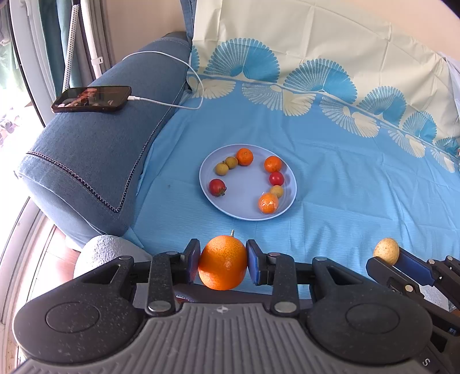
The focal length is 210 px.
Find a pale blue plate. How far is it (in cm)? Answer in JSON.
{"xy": [246, 183], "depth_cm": 43.3}
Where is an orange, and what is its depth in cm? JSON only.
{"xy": [245, 156], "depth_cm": 44.9}
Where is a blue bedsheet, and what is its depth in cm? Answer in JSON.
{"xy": [363, 190], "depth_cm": 45.3}
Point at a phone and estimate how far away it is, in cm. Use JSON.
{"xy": [103, 97], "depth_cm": 31.7}
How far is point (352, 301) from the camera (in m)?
0.056
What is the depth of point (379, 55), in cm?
50.7
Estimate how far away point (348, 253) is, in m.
0.354
